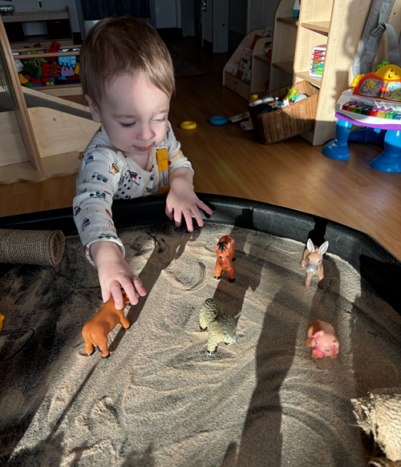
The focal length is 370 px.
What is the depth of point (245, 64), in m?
2.81
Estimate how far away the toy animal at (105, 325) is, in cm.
69.4
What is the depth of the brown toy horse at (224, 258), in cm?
85.6
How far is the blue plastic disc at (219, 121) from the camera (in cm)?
233.6
